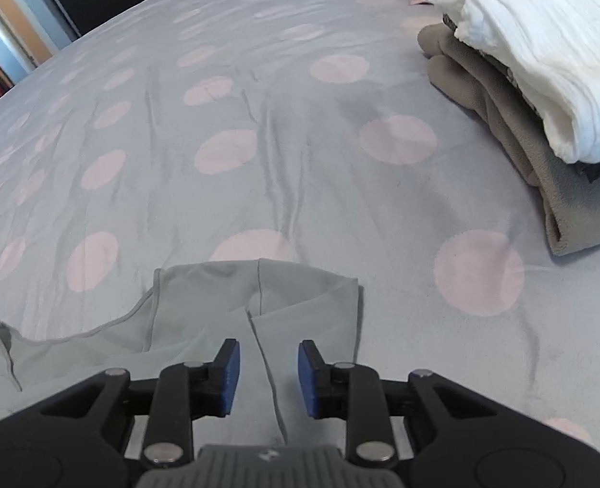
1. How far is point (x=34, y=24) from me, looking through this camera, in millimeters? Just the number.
1469
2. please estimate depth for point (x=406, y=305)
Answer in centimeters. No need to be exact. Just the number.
24
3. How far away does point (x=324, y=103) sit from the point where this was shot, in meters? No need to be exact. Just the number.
0.38
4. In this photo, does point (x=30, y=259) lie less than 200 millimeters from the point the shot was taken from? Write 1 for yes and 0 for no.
0
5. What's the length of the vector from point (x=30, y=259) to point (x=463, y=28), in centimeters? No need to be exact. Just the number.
52
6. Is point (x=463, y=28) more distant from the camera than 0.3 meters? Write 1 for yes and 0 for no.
0
